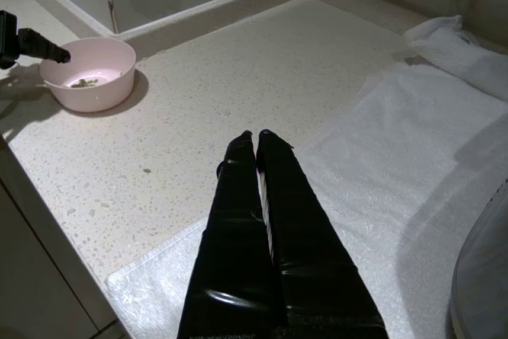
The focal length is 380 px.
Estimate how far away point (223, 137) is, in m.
0.448
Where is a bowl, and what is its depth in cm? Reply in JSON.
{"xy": [102, 57], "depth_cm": 54.0}
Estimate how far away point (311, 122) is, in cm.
46.6
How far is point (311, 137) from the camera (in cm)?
44.7
